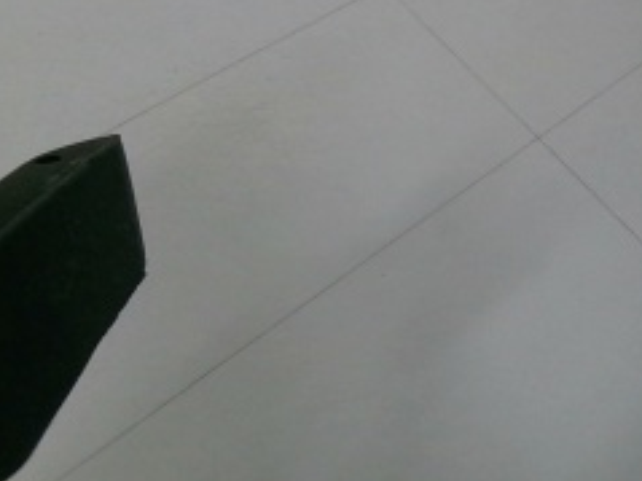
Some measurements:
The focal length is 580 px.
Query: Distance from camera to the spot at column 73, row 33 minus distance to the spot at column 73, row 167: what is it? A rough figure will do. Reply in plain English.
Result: How much farther the spot at column 73, row 33 is than the spot at column 73, row 167 from the camera: 15 cm.
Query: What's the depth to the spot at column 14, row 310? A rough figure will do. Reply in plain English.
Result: The range from the camera to the spot at column 14, row 310 is 7 cm.
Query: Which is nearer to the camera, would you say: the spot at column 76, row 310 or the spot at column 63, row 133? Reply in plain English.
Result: Looking at the spot at column 76, row 310 and the spot at column 63, row 133, what sits nearer the lens is the spot at column 76, row 310.
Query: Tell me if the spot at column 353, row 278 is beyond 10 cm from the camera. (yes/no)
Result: yes
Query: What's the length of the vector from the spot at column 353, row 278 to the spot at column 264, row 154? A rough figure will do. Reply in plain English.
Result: The direct distance between the spot at column 353, row 278 and the spot at column 264, row 154 works out to 5 cm.
